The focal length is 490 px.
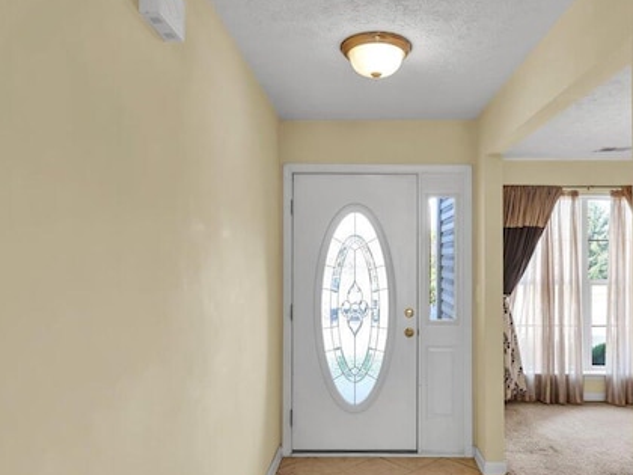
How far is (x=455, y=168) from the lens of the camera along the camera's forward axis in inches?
147

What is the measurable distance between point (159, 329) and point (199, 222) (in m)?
0.54

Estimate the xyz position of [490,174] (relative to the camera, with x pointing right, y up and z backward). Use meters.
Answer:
(1.25, 0.45, -3.44)

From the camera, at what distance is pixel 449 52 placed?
8.31 feet

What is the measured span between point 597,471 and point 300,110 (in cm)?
334

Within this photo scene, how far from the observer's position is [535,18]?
2141 mm

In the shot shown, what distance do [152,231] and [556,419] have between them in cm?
440

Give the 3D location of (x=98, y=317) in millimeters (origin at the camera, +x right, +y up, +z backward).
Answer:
(-505, -189, -1186)

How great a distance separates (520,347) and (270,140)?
347 centimetres

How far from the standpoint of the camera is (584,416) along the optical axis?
14.8 feet

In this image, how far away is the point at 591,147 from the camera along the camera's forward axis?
166 inches

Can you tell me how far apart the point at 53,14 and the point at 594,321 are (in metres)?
5.51

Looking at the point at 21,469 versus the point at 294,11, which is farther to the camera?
the point at 294,11

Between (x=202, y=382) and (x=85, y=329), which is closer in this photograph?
(x=85, y=329)

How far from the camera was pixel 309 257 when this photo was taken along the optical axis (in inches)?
150

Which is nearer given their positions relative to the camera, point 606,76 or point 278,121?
point 606,76

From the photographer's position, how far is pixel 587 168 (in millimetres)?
4937

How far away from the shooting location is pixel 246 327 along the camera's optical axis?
8.90 ft

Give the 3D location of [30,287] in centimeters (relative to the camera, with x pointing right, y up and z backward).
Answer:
(-52, -9, -94)

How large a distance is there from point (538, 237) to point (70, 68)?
15.9ft

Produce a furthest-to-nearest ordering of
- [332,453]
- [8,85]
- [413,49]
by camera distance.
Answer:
[332,453], [413,49], [8,85]

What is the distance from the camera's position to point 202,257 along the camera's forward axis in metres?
1.97

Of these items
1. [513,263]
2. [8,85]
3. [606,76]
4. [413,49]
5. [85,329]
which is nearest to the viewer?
[8,85]
